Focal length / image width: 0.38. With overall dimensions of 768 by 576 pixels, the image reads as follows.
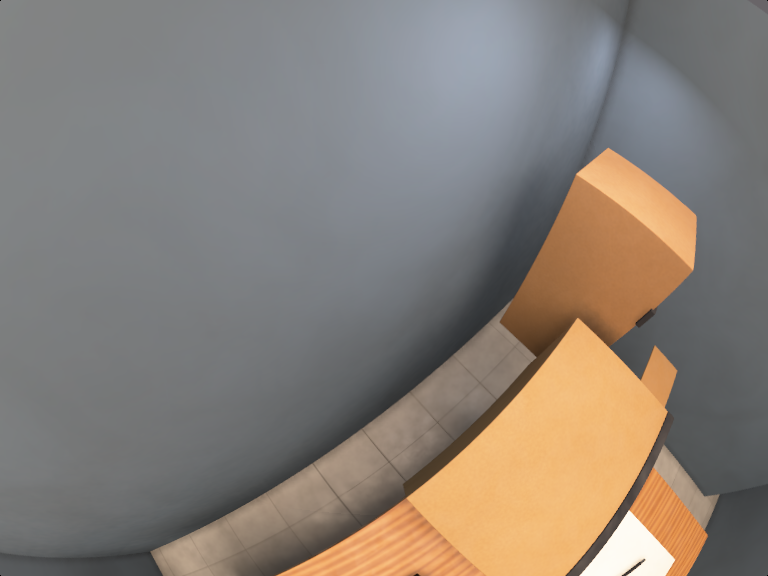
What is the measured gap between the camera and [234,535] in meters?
0.92

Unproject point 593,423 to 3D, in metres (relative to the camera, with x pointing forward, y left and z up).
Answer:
(0.346, -0.340, -0.220)

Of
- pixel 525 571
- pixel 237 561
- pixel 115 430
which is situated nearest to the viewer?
pixel 525 571

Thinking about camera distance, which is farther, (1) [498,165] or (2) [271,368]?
(1) [498,165]

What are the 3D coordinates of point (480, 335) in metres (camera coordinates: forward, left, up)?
(1.521, -0.533, -0.262)

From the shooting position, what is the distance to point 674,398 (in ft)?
2.85

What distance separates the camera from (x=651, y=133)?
0.56 m

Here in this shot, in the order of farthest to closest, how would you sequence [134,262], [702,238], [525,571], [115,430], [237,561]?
[237,561]
[702,238]
[115,430]
[525,571]
[134,262]

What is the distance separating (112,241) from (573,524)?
25.21 inches

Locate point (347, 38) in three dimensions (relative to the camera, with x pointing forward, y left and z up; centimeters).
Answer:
(17.6, 3.0, 20.7)

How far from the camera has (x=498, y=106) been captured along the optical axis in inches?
14.02

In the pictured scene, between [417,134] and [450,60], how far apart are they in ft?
0.33

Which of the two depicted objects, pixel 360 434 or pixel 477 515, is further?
pixel 360 434

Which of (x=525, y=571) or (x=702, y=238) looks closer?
(x=525, y=571)

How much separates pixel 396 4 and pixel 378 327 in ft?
1.77

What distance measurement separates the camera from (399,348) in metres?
0.78

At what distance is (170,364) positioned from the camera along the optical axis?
27.5cm

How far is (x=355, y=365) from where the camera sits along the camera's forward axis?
65.3 centimetres

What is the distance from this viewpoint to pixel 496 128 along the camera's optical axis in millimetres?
392

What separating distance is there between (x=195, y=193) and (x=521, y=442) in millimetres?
492

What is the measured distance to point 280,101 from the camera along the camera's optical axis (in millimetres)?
186

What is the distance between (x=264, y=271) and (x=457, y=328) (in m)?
0.92

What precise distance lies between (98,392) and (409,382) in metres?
1.12
